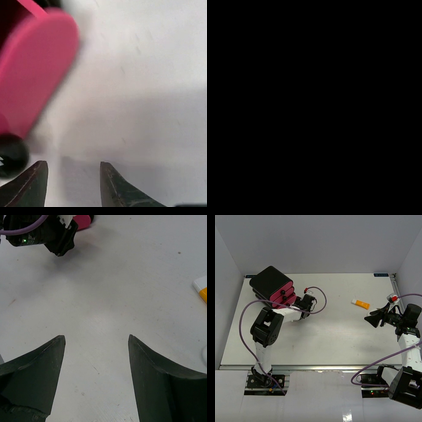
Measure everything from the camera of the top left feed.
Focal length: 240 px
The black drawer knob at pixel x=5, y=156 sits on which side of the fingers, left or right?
left
